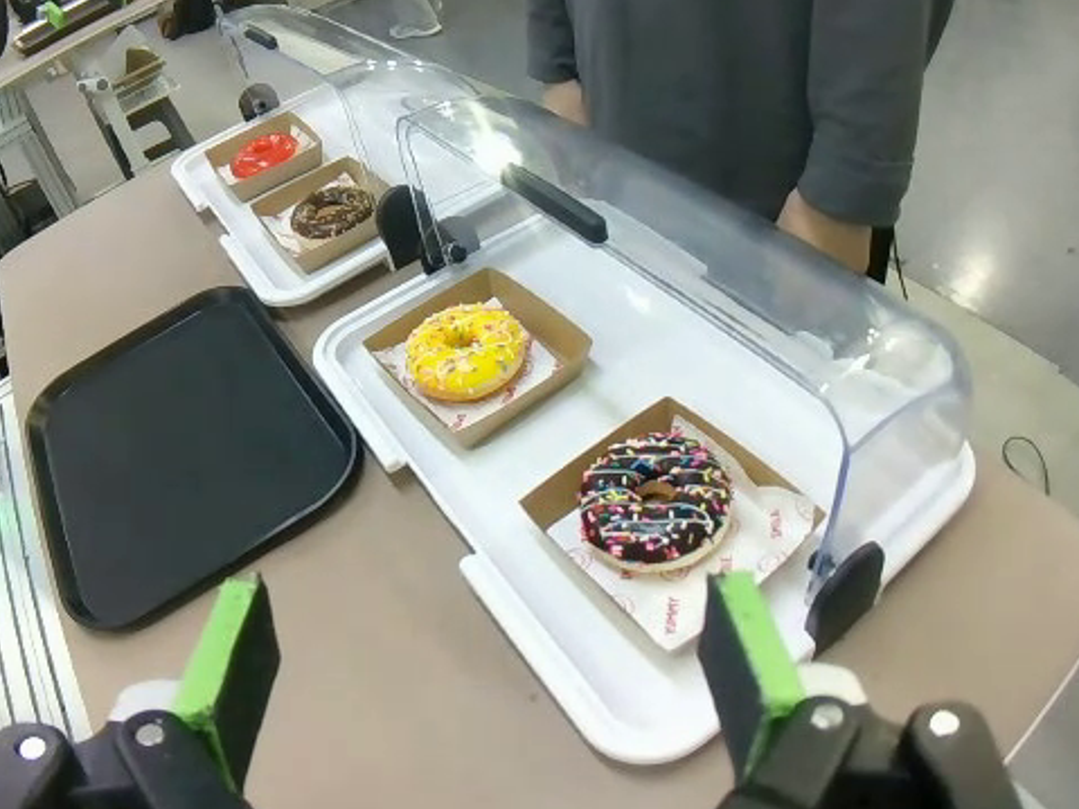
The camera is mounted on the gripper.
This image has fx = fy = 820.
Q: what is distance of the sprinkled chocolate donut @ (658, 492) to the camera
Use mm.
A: 459 mm
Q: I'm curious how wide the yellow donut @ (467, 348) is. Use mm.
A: 89 mm
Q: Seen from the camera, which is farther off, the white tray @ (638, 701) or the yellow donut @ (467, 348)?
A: the yellow donut
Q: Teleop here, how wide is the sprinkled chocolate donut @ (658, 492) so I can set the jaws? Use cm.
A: 8.8 cm
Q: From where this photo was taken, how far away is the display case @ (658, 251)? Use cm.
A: 38.9 cm
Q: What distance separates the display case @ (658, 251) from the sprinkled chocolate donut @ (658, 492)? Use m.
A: 0.150 m
